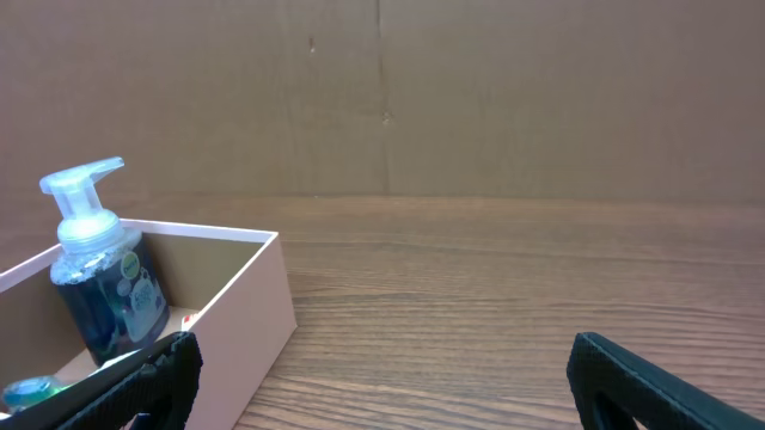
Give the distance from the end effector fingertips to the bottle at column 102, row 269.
It measures 30.4cm.
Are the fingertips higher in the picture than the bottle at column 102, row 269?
No.
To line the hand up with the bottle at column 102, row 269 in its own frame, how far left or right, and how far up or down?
It's 22.1cm to the left and 9.6cm down.
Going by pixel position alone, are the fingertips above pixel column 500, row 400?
Yes.
